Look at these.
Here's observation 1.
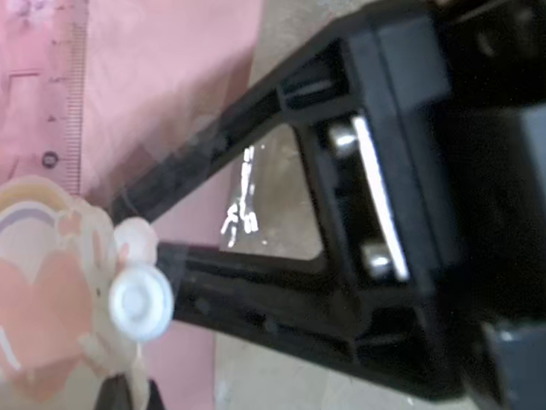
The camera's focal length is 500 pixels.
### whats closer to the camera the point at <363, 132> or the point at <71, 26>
The point at <363, 132>

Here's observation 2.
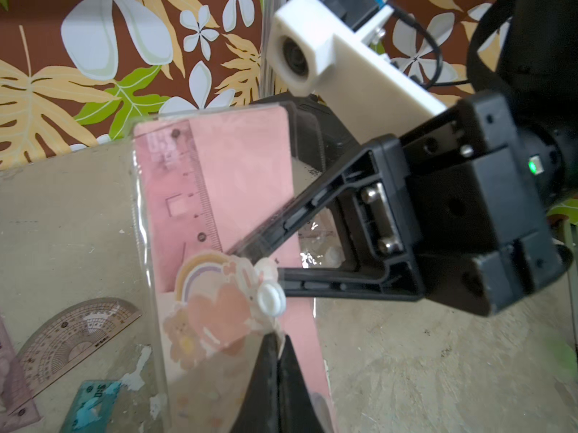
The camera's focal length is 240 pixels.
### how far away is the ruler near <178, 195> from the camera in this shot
10.2 cm

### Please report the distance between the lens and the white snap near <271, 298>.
8.7 cm

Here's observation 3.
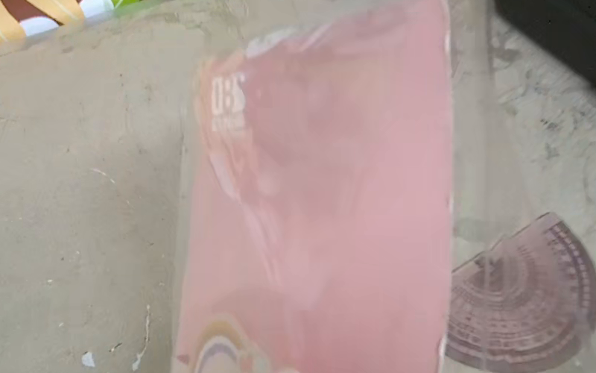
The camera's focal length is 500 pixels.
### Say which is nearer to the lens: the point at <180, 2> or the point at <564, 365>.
The point at <564, 365>

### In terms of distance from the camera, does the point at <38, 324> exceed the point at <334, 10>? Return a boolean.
False

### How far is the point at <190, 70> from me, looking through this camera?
33.8 cm

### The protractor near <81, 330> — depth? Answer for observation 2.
21.5 cm

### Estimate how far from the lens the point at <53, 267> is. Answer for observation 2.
25.3 cm

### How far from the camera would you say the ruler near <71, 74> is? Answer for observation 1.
11.7 cm

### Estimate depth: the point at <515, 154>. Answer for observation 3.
29.2 cm

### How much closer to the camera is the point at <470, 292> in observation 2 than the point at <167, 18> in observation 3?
28.7 cm

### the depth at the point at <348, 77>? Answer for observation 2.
12.2 cm

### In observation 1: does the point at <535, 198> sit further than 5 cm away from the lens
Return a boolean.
True

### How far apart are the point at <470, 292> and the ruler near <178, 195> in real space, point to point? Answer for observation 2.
11.7 cm

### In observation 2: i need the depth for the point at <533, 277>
8.3 cm

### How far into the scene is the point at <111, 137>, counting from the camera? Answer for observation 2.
48.5 cm

